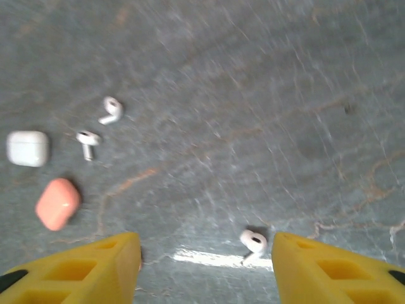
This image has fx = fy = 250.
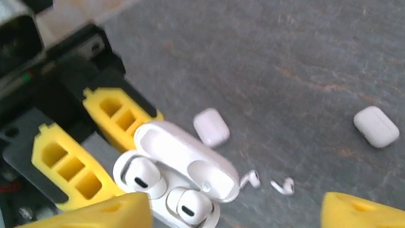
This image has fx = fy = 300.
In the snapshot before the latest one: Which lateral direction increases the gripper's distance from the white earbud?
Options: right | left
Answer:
right
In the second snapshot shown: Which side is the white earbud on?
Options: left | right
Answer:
right
